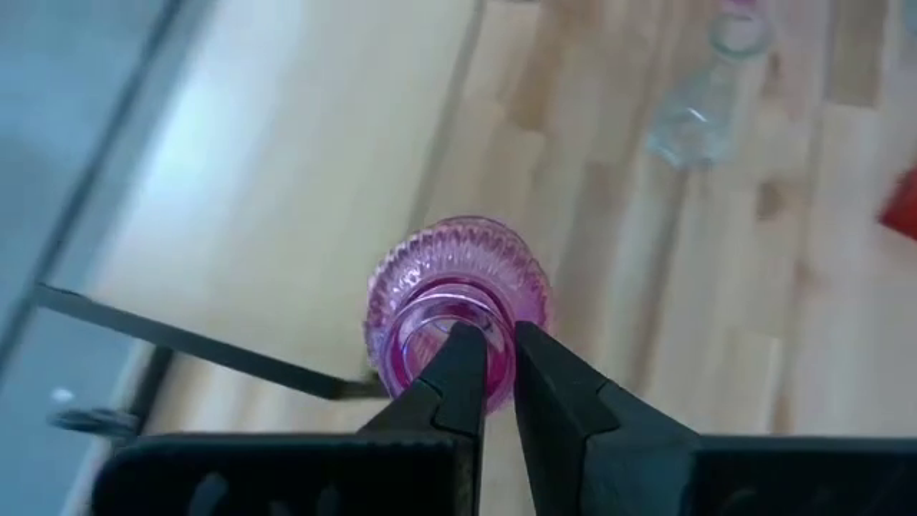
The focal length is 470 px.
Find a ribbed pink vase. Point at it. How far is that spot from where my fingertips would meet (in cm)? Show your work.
Where the fingertips would meet: pixel (504, 343), depth ~ 11.0 cm
Ribbed pink vase: pixel (460, 274), depth ~ 12.7 cm
Ahead = object depth - fingertip depth = 12.7 - 11.0 = 1.7 cm
Right of the fingertips ~ -1.0 cm
Down from the fingertips ~ -1.6 cm
Distance = sqrt(ahead**2 + right**2 + down**2) = sqrt(1.7**2 + (-1.0)**2 + (-1.6)**2) = 2.5 cm
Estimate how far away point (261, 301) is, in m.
0.272
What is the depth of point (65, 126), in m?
1.670
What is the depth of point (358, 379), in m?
0.250
